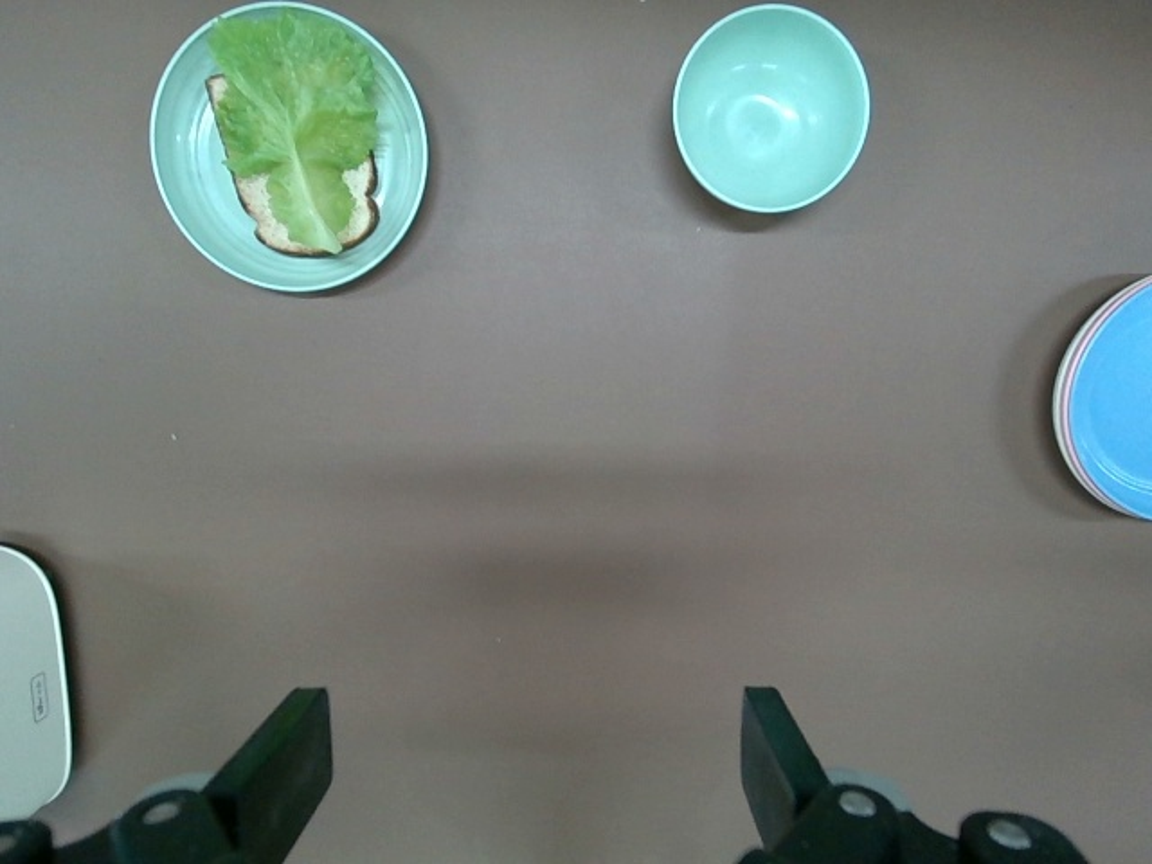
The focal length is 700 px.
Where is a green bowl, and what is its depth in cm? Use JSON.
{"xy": [769, 99], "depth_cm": 50.6}
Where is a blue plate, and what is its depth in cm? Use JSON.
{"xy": [1109, 395], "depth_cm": 54.2}
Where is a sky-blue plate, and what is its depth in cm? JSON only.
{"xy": [193, 180], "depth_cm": 51.5}
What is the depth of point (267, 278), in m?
0.520
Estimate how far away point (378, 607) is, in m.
0.579
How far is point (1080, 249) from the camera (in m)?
0.539
